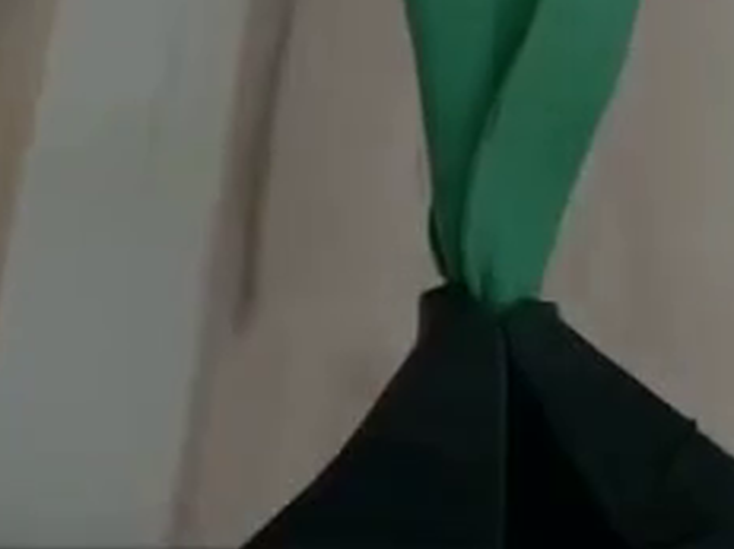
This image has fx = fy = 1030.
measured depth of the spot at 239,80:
23.7 centimeters
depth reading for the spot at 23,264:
21.9 centimeters
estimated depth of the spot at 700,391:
24.0 centimeters
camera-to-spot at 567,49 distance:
12.0 centimeters
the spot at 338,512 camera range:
6.4 centimeters
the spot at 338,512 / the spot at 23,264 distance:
17.1 centimeters
